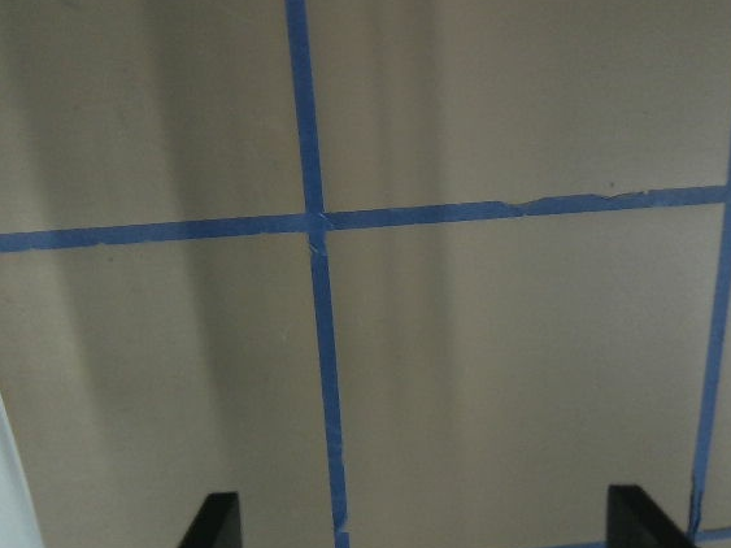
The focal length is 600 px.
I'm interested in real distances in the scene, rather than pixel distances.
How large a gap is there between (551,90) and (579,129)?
0.03 metres

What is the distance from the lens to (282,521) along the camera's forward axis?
1.264ft

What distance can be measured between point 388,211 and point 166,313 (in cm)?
13.7

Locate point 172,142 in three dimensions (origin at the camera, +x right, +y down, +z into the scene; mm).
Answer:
(-99, -68, 313)

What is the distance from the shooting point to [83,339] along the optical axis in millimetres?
341

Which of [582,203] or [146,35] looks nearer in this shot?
[146,35]

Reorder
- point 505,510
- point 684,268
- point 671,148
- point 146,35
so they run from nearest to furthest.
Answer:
point 146,35 < point 671,148 < point 684,268 < point 505,510

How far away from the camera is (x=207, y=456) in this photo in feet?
1.21

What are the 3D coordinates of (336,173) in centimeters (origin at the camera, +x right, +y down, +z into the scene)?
(-1.5, -5.4, 32.3)

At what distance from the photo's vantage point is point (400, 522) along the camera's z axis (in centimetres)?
39.1

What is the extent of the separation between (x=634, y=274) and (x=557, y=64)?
12.8cm

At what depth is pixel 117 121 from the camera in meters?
0.31

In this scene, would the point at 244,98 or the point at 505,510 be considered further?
the point at 505,510

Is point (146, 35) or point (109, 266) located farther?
point (109, 266)

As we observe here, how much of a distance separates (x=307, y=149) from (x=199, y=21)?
0.08 m

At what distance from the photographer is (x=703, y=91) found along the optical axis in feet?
1.05

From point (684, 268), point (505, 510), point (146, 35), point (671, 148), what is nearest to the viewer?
point (146, 35)

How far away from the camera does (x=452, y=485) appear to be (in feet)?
1.26

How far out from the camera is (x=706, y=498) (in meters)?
0.40

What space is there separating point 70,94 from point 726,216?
0.36 m

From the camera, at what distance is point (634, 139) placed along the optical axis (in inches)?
12.85

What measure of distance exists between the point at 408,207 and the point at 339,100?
67mm

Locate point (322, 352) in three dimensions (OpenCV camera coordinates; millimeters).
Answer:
(-25, 46, 353)
